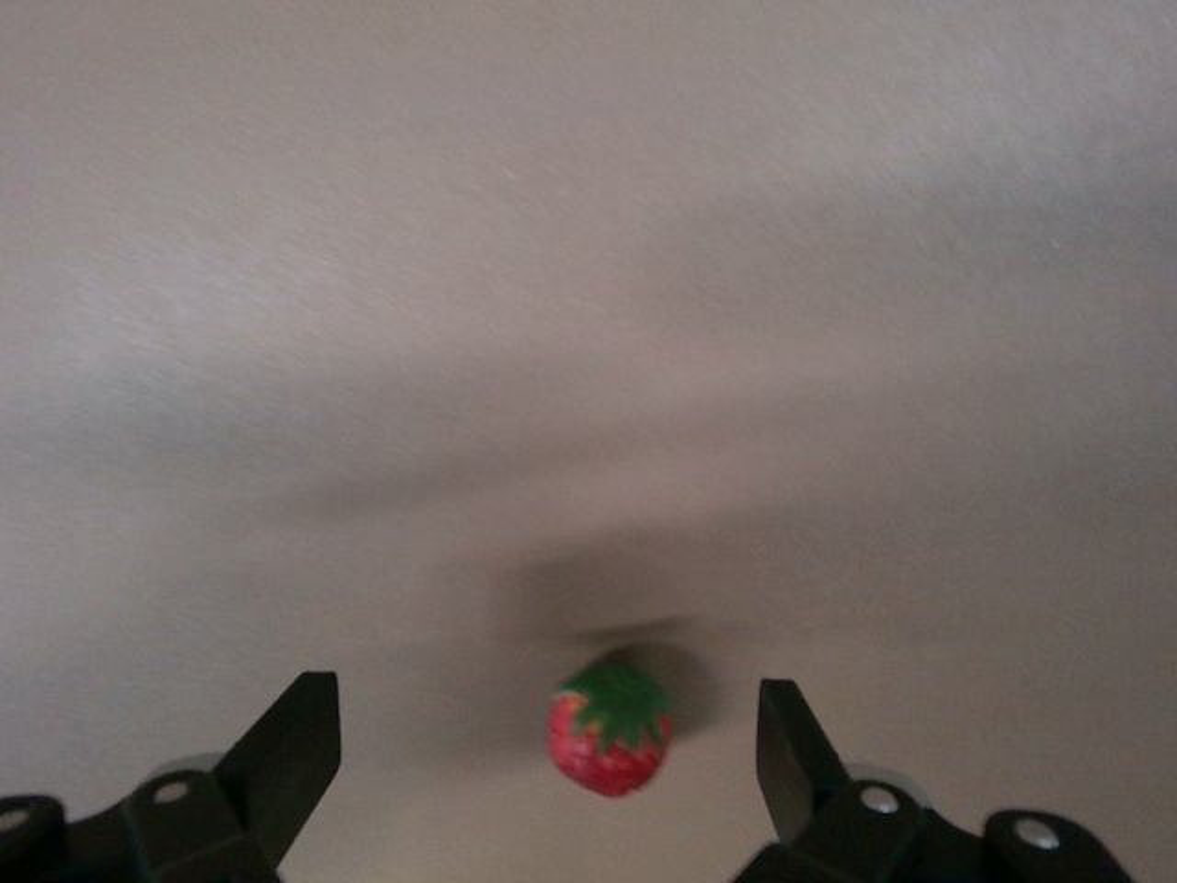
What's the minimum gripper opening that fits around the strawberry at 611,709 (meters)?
0.030 m.
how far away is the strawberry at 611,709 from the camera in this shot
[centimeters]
17.5 cm.
